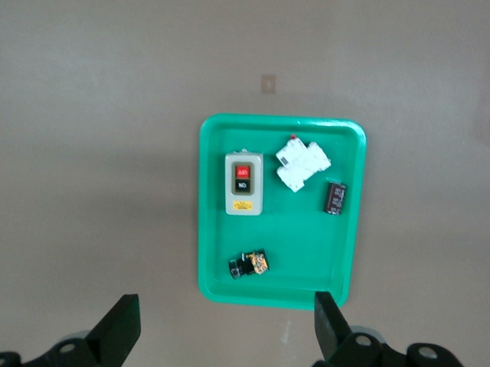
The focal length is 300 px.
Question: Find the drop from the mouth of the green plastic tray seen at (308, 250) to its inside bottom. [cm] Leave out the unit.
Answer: 2.7

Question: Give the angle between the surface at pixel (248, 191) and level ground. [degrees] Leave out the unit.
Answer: 6

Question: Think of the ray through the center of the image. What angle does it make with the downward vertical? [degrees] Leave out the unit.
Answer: 12

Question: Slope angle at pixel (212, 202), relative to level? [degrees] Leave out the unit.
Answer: 57

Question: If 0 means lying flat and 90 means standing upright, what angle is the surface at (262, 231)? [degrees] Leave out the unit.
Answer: 0

